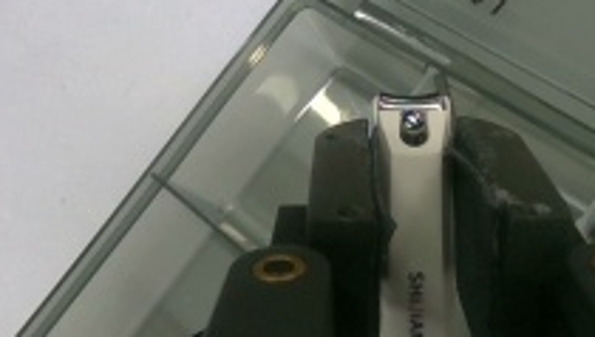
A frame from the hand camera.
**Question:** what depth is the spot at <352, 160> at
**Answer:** 3.7 inches

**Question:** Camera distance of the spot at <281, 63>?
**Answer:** 8.4 inches

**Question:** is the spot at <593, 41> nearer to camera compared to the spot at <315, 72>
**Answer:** yep

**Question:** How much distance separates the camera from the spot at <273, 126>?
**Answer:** 8.1 inches

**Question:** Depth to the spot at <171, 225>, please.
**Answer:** 8.2 inches

